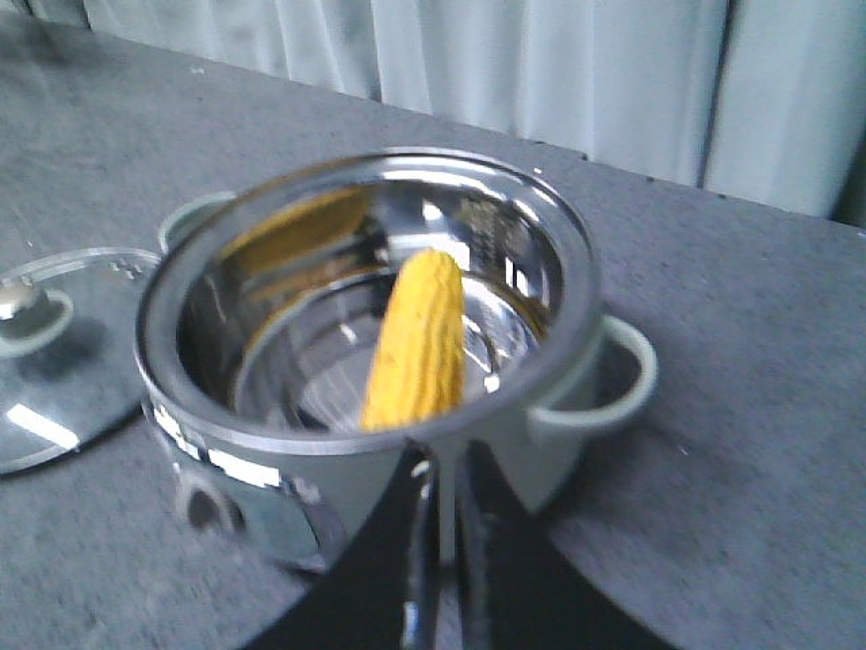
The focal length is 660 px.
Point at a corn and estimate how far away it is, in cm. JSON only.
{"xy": [416, 373], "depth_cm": 34.7}
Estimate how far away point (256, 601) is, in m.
0.362
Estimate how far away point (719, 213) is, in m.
0.560
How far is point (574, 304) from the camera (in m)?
0.315
